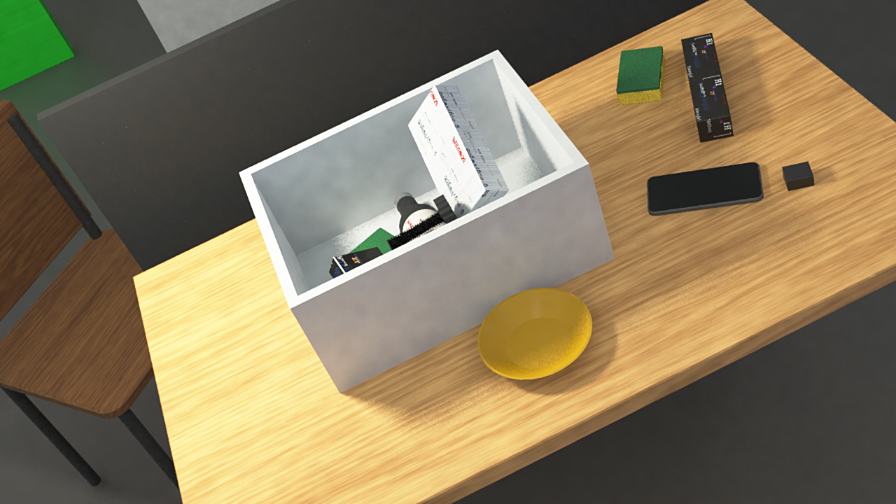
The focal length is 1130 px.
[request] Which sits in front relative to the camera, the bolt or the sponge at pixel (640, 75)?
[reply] the bolt
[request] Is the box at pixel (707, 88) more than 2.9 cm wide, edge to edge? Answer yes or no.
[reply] yes
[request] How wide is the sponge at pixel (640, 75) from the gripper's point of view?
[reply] about 7 cm
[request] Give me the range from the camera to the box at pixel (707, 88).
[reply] about 161 cm
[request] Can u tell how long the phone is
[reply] about 15 cm
